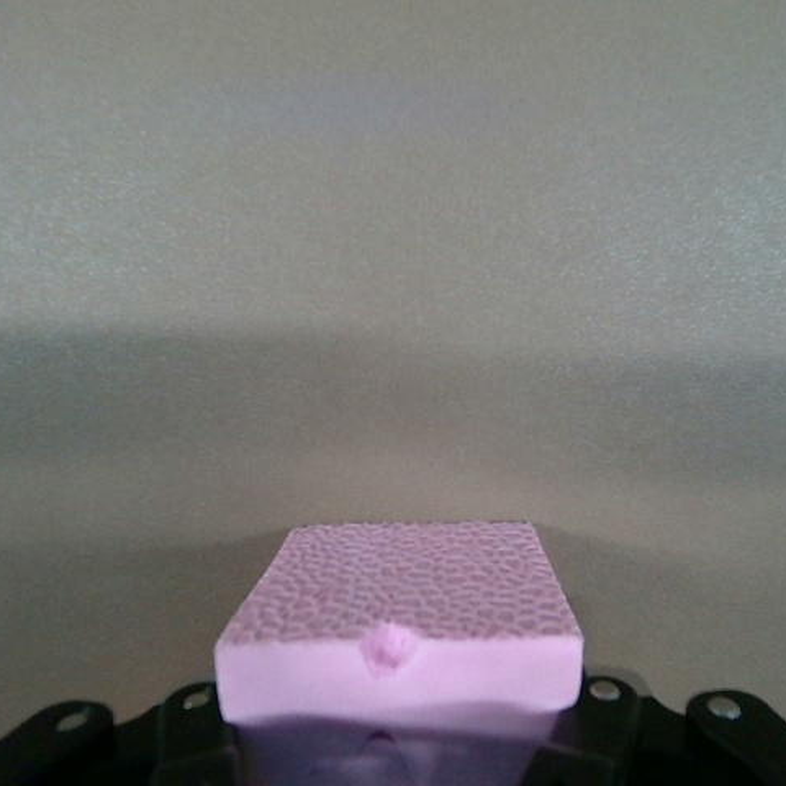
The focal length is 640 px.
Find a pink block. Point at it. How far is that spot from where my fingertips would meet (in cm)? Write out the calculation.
Where the fingertips would meet: at (415, 626), depth ≈ 16.4 cm
Pink block: at (418, 626), depth ≈ 10.6 cm
Forward = object depth - fingertip depth = 10.6 - 16.4 = -5.8 cm
Right of the fingertips ≈ 0.4 cm
Down from the fingertips ≈ -2.1 cm
Straight-line distance = √(forward² + right² + down²) = √((-5.8)² + 0.4² + (-2.1)²) = 6.2 cm
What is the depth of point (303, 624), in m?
0.106
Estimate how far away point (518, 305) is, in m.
0.153
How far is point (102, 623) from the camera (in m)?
0.159
